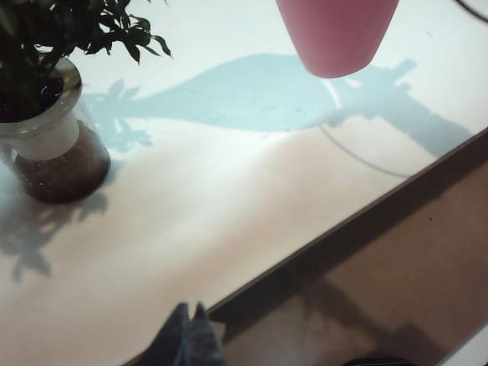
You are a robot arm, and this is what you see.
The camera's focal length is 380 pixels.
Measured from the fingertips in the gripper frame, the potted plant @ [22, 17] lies 15.0 centimeters to the left, 3.8 centimeters up and 24.5 centimeters forward.
